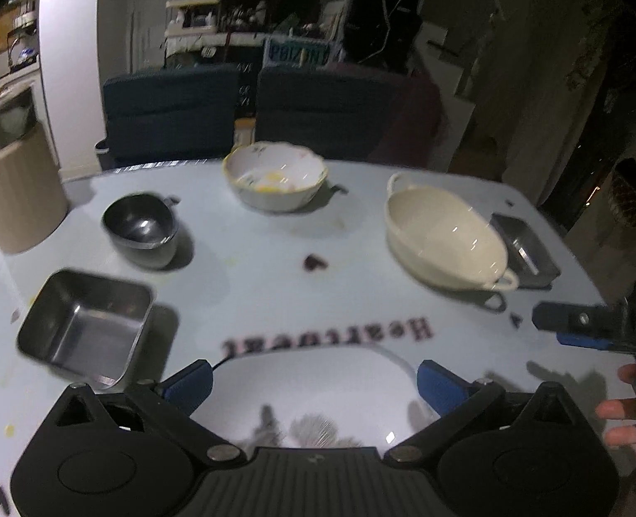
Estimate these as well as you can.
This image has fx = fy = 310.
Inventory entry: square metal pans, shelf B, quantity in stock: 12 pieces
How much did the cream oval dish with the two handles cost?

Can't tell from the photo.

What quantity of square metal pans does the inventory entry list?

12 pieces

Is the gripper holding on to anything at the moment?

No, its jaws are open and nothing is gripped between them.

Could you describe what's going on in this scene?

A black gripper with blue-padded jaws reaches over a pale table set with metal containers, a patterned bowl and a cream oval dish. Dark chairs stand on the far side, with cluttered shelves behind them. Part of a person's hand shows at the right edge.

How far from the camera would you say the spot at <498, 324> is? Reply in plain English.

The camera sees the spot at <498, 324> at a depth of 33.5 centimeters.

